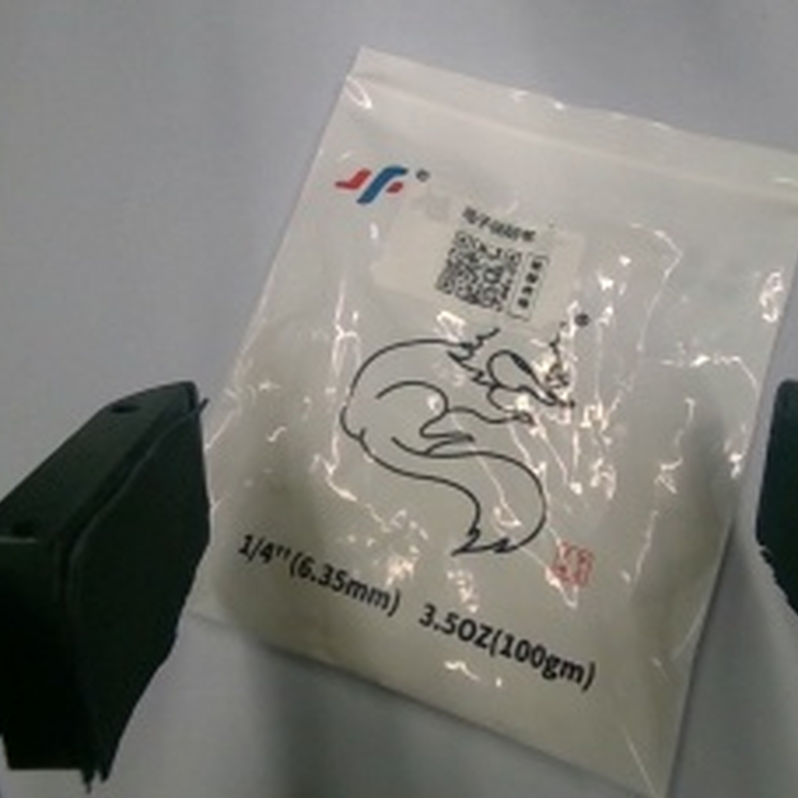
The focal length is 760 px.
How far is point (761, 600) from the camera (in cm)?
10.5
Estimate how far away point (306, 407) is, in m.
0.115
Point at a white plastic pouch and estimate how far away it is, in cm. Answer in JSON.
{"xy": [484, 404], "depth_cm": 11.2}
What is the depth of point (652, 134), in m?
0.123
